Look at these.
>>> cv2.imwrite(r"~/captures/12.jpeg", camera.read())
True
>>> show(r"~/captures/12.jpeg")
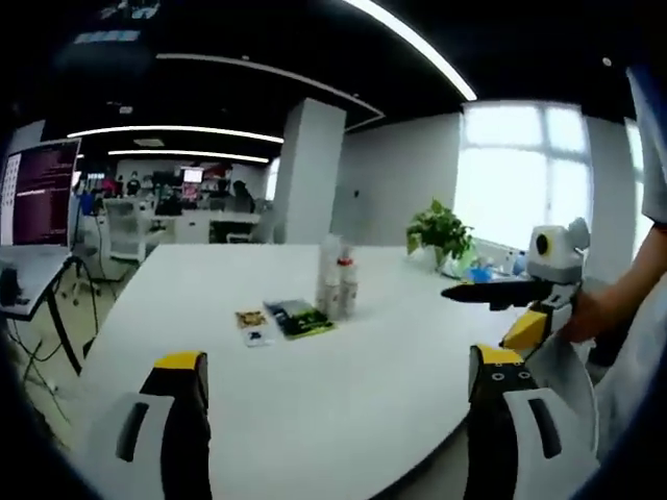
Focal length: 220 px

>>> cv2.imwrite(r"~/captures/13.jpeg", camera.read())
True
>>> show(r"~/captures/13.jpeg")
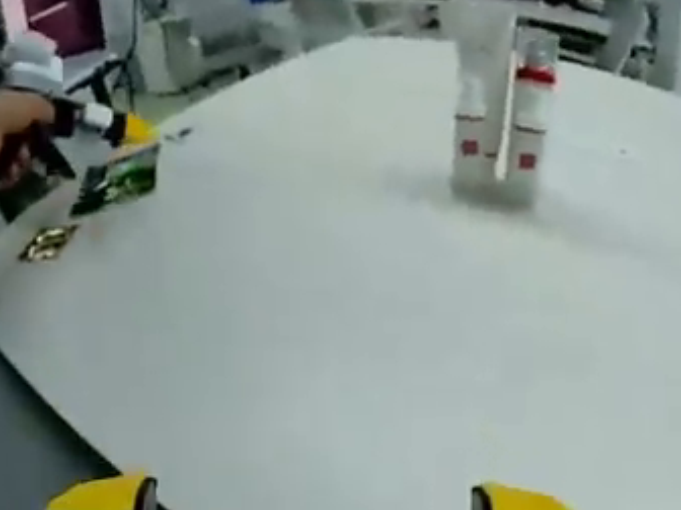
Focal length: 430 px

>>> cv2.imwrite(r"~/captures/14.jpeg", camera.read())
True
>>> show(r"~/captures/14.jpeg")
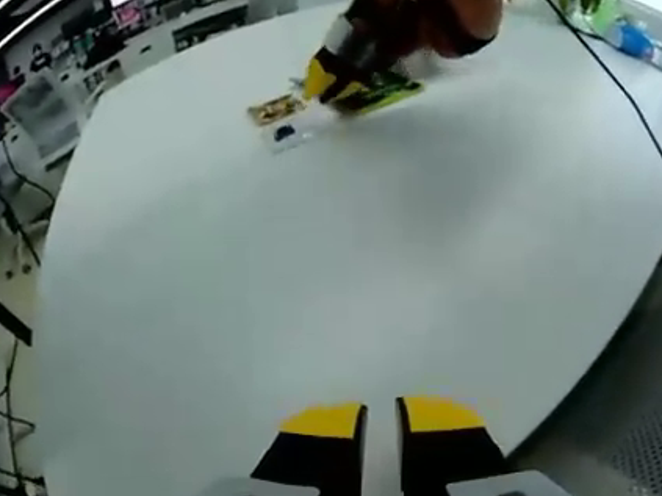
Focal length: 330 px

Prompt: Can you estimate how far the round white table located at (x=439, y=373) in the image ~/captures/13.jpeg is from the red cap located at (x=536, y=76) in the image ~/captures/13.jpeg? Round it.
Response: The distance is about 0.26 metres.

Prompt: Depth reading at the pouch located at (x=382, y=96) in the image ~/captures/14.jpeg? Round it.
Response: Depth: 0.35 metres.

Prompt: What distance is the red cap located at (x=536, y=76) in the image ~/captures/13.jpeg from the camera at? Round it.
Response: Around 0.32 metres.

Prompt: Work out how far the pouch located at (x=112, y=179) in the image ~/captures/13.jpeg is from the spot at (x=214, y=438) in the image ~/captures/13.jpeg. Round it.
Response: About 0.42 metres apart.

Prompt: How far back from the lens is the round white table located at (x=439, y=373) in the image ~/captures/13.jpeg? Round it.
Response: I'd estimate 0.25 metres.

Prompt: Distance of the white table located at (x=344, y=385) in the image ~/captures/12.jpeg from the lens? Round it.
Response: It's 0.29 metres away.

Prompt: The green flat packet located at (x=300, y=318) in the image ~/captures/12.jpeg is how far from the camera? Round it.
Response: 0.47 metres or so.

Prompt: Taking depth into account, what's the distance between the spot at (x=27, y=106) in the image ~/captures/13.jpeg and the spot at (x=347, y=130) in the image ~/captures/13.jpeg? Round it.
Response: It's about 0.38 metres.

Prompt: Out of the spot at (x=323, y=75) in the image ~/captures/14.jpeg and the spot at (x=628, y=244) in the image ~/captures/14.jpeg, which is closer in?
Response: Going with the spot at (x=628, y=244) in the image ~/captures/14.jpeg.

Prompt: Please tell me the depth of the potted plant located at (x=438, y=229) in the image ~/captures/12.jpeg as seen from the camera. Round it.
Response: The depth is 1.03 metres.

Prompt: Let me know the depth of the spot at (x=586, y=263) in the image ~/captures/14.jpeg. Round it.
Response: The camera is 0.18 metres from the spot at (x=586, y=263) in the image ~/captures/14.jpeg.

